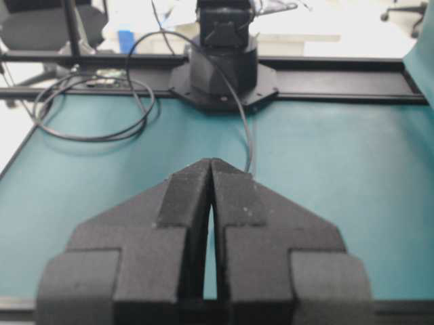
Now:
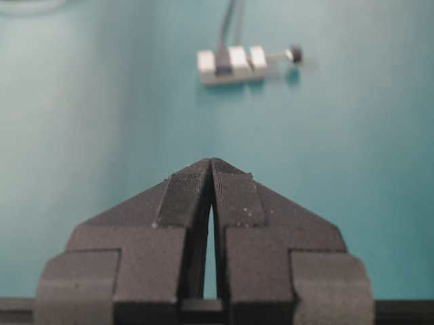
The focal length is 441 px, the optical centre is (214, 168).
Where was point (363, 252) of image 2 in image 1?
out of view
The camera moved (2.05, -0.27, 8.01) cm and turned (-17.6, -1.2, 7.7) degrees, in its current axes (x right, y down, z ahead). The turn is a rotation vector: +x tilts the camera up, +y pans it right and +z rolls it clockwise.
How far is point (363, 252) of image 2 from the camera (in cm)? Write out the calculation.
Same point in image 1: out of view, so can't triangulate
Depth by eye ≈ 33.5 cm
